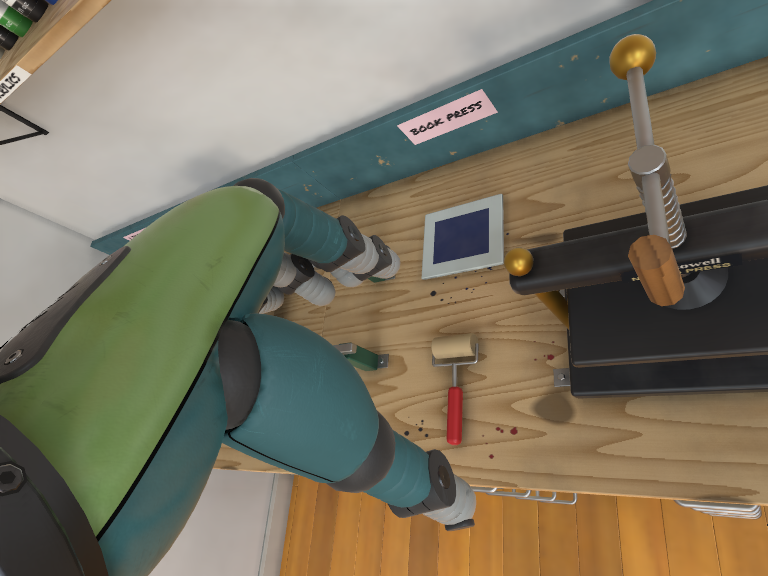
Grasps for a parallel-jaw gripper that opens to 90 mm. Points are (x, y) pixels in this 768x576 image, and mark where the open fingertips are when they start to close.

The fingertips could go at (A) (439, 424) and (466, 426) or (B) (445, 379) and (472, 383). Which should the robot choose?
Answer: B

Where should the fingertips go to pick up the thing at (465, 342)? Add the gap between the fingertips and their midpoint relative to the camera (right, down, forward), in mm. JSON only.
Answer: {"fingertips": [[445, 377], [471, 378]], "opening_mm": 47, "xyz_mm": [120, 145, 801]}

